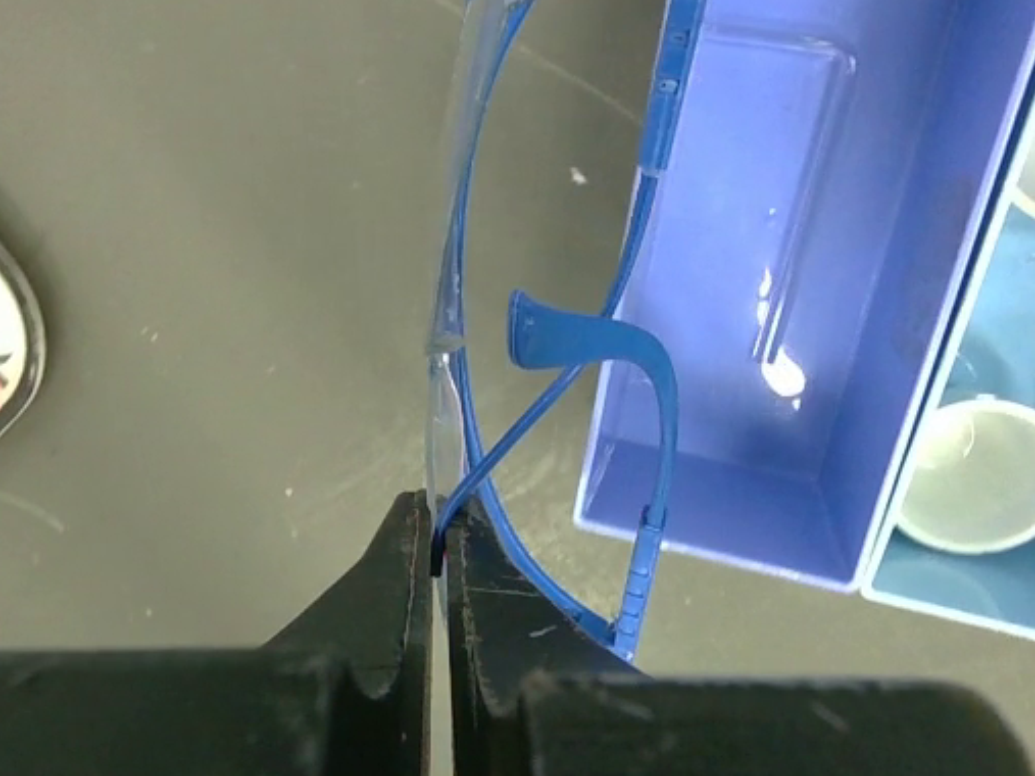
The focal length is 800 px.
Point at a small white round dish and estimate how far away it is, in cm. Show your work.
Location: (991, 489)
Opposite edges: (974, 554), (1010, 401)
Size in pixels = √((1010 − 974)² + (554 − 401)²) = 157 px
Actual size ≈ 4.3 cm
Distance = focal length × actual size / size in pixels = 800 × 4.3 / 157 = 21.9 cm
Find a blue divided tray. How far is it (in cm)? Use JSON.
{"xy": [864, 60], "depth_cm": 22.5}
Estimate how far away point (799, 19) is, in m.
0.23
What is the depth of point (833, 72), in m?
0.23
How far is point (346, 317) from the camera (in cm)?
29.8
